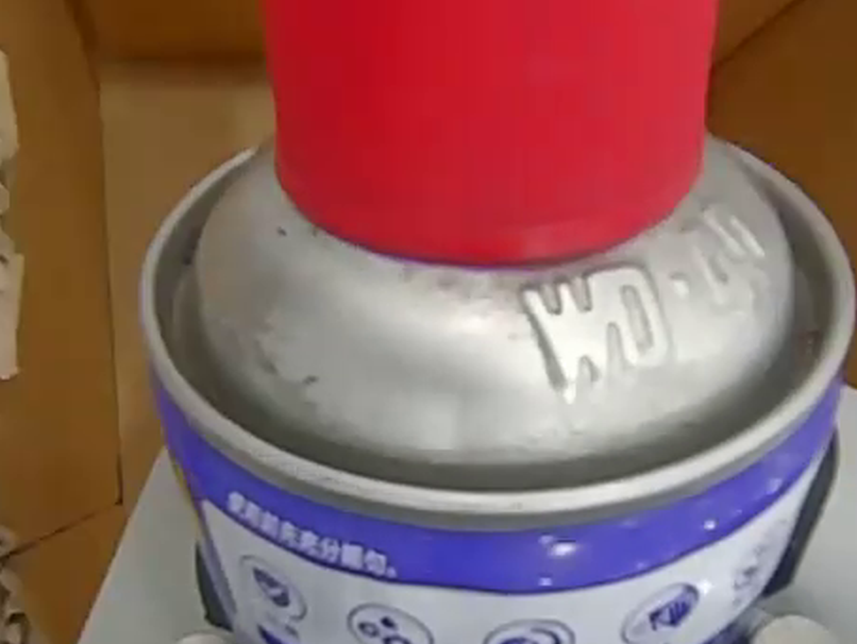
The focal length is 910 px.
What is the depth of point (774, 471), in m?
0.073
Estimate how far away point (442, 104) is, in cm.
6.1
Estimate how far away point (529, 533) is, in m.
0.066
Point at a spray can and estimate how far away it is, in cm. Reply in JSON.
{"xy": [497, 357], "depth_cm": 6.6}
